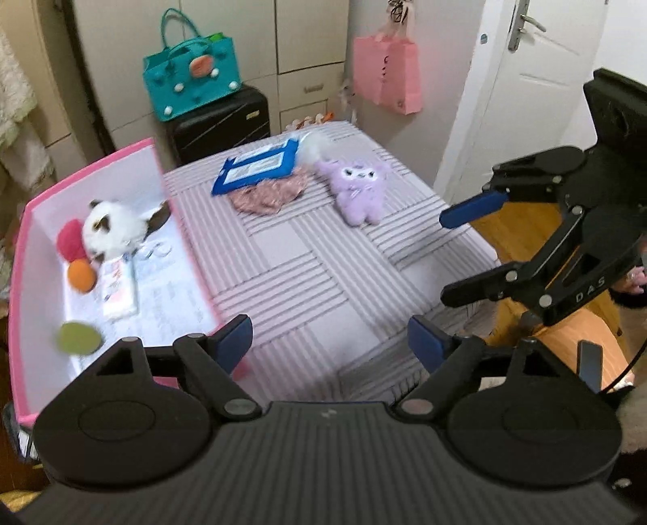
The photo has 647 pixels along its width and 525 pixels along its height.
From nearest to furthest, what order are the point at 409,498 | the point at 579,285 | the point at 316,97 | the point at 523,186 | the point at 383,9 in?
the point at 409,498
the point at 579,285
the point at 523,186
the point at 383,9
the point at 316,97

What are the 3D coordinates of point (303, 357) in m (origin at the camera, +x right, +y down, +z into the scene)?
(-0.022, 0.104, 0.276)

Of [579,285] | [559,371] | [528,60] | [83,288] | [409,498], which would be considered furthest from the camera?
[528,60]

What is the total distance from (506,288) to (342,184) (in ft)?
0.903

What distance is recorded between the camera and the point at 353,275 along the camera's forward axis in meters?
0.339

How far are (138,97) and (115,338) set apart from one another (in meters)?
0.935

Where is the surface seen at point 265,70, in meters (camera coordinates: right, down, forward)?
(-0.244, -0.715, 1.043)

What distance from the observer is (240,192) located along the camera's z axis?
392mm

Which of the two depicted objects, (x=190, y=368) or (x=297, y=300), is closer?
(x=190, y=368)

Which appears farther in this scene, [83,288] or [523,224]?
[523,224]

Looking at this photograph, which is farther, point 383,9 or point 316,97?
point 316,97

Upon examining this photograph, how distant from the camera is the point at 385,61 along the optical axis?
36.52 inches

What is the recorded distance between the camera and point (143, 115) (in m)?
0.865

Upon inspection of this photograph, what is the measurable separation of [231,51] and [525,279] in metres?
0.979

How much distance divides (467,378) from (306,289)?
0.261 m

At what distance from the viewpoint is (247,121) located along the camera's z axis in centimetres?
93.4

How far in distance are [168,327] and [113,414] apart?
0.879 feet

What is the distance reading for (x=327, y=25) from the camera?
3.327 ft

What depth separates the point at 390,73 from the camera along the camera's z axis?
92.5 cm

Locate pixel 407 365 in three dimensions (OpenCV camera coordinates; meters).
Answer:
(0.079, 0.115, 0.276)

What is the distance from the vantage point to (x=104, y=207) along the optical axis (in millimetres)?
287

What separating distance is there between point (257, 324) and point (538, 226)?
1587 mm

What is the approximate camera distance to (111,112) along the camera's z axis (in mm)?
771
